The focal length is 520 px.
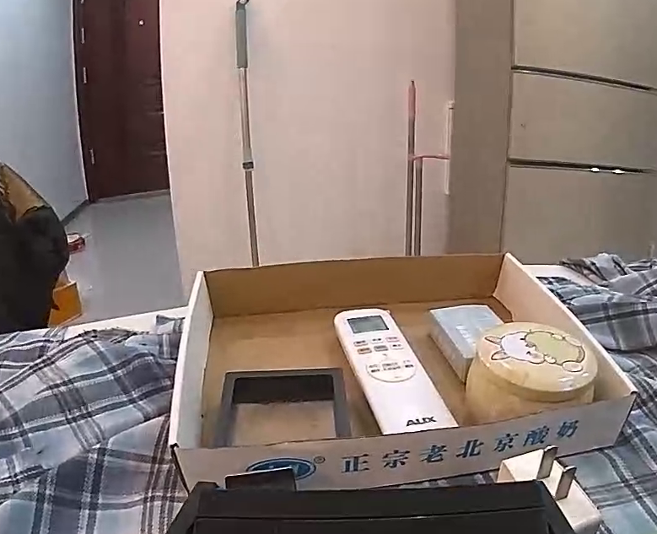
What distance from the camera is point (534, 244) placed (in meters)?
1.360

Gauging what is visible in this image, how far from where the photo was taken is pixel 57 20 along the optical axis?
3322 mm

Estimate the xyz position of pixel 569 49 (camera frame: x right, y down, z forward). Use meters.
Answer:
(0.602, -0.592, 1.163)

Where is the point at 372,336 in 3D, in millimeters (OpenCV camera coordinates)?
(28, 45, 333)

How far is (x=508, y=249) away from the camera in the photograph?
136.2cm

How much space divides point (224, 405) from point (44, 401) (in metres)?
0.118

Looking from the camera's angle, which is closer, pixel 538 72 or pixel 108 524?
pixel 108 524

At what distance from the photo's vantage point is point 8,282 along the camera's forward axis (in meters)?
1.195

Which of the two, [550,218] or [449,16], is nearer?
[550,218]

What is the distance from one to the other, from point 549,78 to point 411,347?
1130 millimetres

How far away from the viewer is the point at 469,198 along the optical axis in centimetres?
159.0

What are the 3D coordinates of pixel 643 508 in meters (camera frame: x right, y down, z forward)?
(0.160, 0.117, 0.206)

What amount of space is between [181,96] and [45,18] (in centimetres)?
259.9

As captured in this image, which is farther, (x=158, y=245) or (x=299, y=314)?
(x=158, y=245)

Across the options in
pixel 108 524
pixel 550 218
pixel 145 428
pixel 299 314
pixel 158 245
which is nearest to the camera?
pixel 108 524

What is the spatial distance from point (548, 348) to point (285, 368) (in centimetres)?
16.2

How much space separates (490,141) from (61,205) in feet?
10.740

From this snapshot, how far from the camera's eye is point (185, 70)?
1.540 metres

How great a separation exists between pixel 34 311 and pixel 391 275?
126.7 centimetres

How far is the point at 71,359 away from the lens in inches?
12.25

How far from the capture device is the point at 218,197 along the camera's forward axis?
1692 mm

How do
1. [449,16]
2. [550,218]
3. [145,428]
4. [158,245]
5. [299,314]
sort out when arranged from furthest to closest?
[158,245]
[449,16]
[550,218]
[299,314]
[145,428]

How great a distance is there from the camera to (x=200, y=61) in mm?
1537
